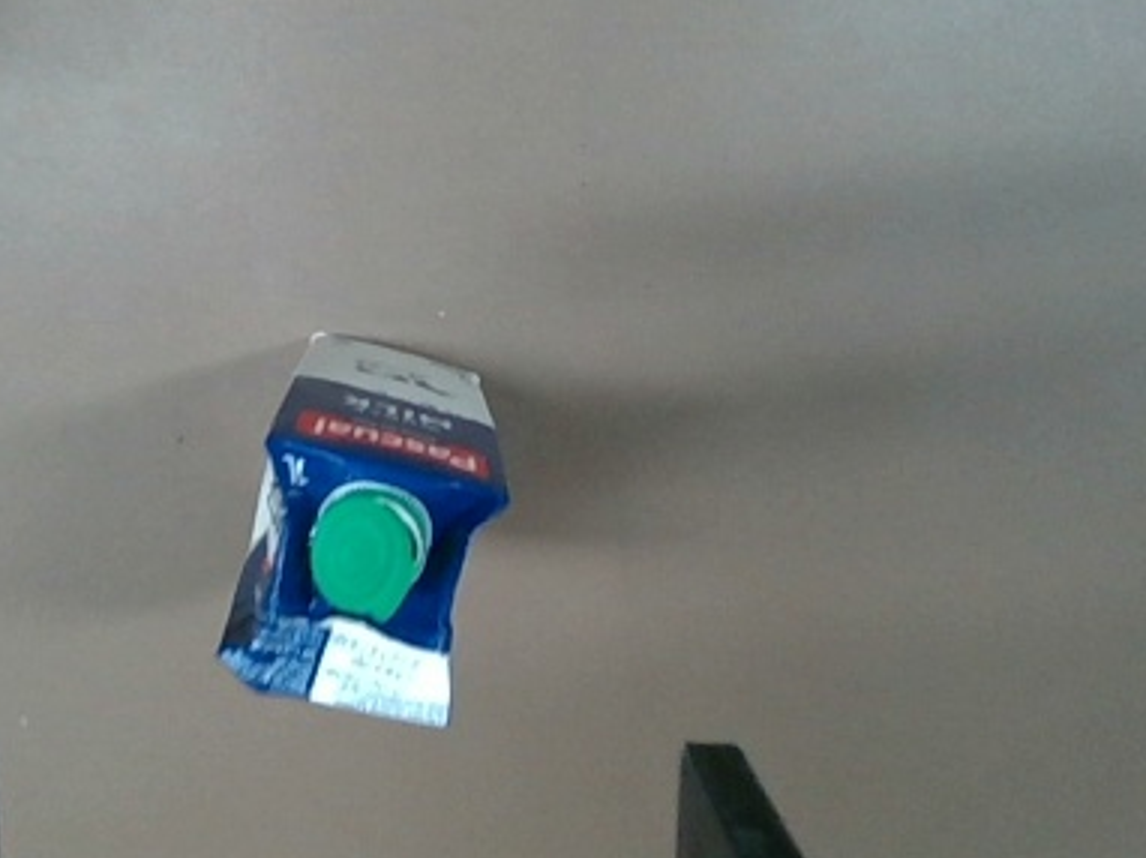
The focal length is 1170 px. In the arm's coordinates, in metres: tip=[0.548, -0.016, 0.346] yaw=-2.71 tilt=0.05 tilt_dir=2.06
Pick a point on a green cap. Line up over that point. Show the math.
Green cap: pixel (373, 526)
Where the gripper would land: (371, 519)
Gap right in the picture: about 0.000 m
Gap up in the picture: about -0.002 m
Picture right, in the arm's axes = (cos(yaw), sin(yaw)) = (cos(-2.71), sin(-2.71)) = (-0.908, -0.418)
Picture up, in the arm's axes = (-sin(yaw), cos(yaw)) = (0.418, -0.908)
Move = gap right * picture right + gap up * picture up = 0.000 * (-0.908, -0.418) + (-0.002) * (0.418, -0.908) = (-0.001, 0.002) m
Target = tip + move = (0.548, -0.016) + (-0.001, 0.002) = (0.547, -0.014) m
Length of the move = sqrt((-0.001)^2 + 0.002^2) = 0.002 m
Lined up before moving (within 0.02 m)? 0.002 < 0.02, so yes
